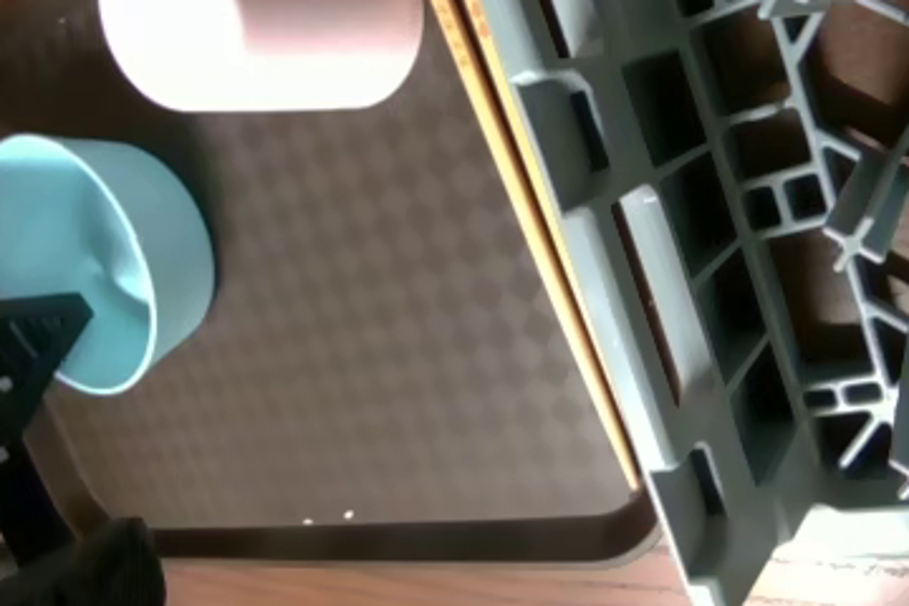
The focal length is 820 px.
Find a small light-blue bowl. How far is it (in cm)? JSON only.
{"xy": [89, 225], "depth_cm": 40.3}
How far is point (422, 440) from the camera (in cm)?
35.8
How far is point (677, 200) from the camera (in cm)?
22.6
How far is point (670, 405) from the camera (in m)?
0.195
